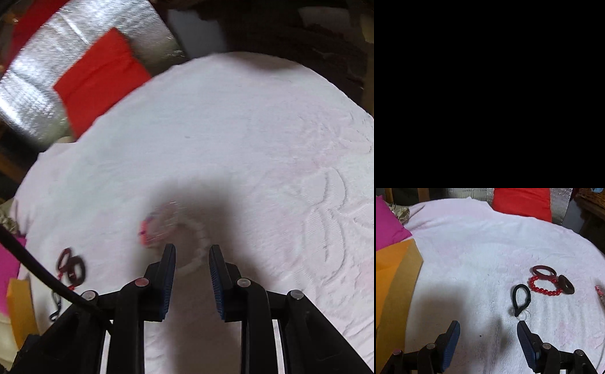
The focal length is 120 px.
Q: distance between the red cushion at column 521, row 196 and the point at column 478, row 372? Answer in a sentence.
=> Going straight from the red cushion at column 521, row 196 to the point at column 478, row 372 covers 857 mm.
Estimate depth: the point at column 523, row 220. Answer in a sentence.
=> From the viewpoint of this photo, the point at column 523, row 220 is 477 mm away.
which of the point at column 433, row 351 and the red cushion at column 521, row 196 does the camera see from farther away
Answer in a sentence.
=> Between the point at column 433, row 351 and the red cushion at column 521, row 196, the one lying at greater depth is the red cushion at column 521, row 196.
